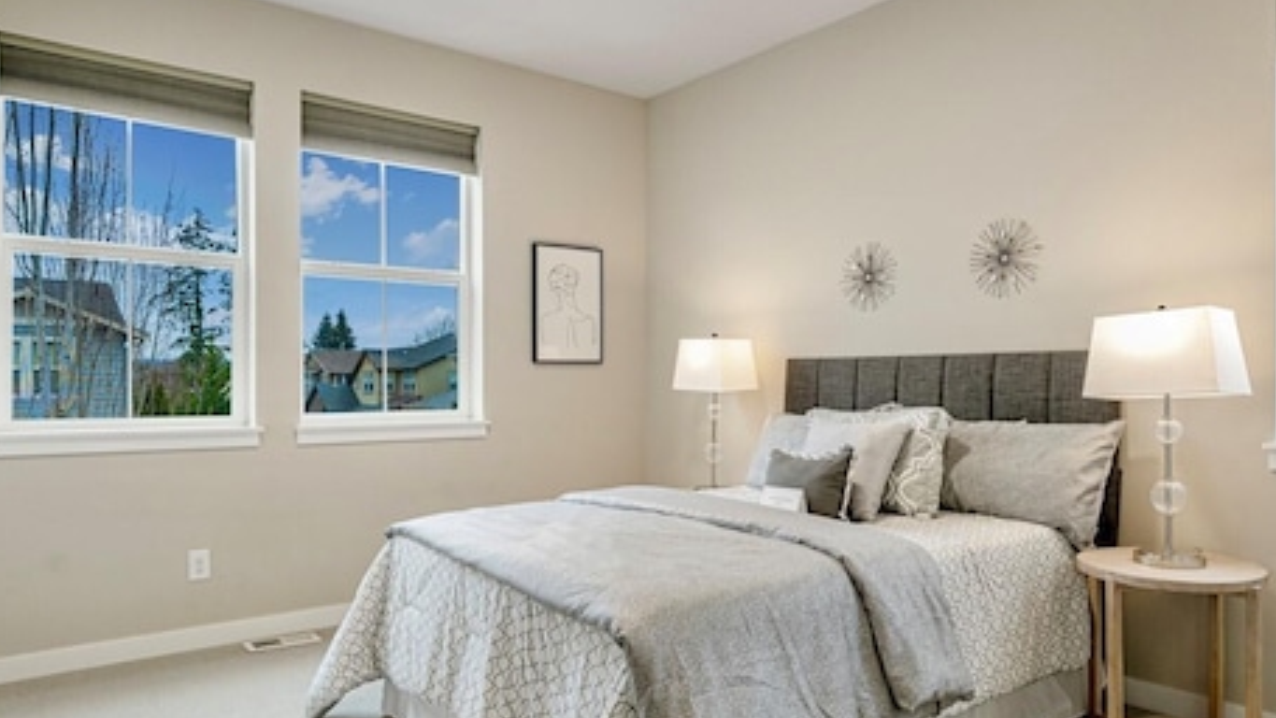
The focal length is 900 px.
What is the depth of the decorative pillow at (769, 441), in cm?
371.6
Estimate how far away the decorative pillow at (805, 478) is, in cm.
303.0
